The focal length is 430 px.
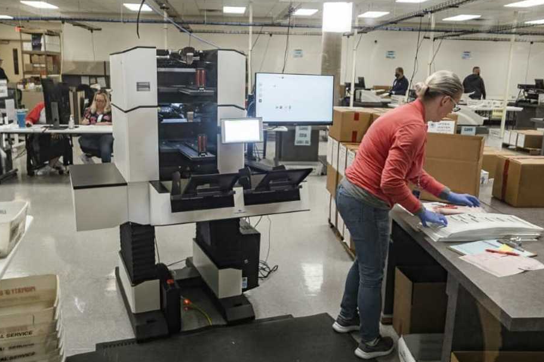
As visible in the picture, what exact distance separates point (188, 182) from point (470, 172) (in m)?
1.44

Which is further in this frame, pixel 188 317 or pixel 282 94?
pixel 282 94

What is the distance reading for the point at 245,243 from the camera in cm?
248

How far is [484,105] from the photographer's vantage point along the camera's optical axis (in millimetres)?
8206

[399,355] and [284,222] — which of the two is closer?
[399,355]

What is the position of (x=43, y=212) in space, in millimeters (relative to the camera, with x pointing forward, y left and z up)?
(4089, 2224, -307)

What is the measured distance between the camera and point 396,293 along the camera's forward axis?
7.59 ft

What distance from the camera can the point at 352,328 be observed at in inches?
92.7

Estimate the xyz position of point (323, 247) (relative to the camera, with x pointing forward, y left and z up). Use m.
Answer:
(3.49, -0.42, -0.54)

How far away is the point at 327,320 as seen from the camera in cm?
247

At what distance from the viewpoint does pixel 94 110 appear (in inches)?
213

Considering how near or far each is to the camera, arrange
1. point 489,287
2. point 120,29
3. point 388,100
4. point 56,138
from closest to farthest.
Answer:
point 489,287 → point 56,138 → point 388,100 → point 120,29

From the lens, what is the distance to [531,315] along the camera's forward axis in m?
1.21

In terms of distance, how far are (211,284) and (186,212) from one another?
0.71 m

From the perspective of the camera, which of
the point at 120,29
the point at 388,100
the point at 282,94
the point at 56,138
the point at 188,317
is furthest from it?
the point at 120,29

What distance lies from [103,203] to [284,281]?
1384 mm

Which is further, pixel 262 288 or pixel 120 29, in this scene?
pixel 120 29

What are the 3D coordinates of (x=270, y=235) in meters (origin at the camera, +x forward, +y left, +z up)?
(3.72, 0.02, -0.47)

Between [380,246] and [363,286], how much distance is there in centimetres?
21

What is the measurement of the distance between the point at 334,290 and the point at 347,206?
1.02 metres

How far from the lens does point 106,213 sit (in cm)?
207

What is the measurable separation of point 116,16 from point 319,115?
1000 cm

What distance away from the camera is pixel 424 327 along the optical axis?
84.8 inches
